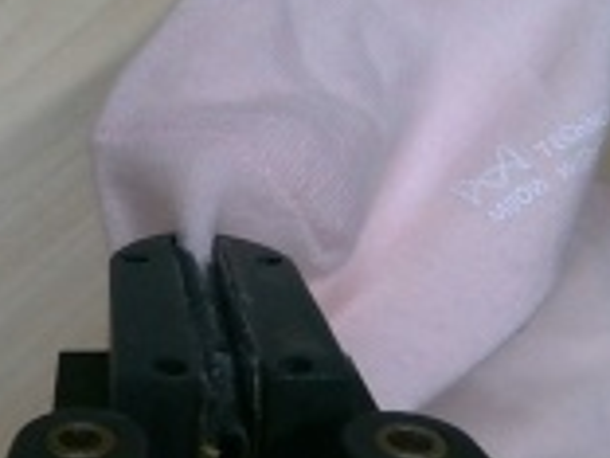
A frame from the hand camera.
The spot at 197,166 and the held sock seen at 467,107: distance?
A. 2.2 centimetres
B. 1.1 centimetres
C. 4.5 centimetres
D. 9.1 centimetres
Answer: C
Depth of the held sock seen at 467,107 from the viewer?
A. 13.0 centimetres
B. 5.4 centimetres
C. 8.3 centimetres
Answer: A
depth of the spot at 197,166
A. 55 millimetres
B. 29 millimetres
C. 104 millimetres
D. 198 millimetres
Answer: C
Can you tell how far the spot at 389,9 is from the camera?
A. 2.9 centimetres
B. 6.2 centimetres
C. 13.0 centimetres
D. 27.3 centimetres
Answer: C
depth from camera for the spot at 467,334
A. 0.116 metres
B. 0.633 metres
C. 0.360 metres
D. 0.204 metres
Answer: A
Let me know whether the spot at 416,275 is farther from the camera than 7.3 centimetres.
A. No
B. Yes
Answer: B
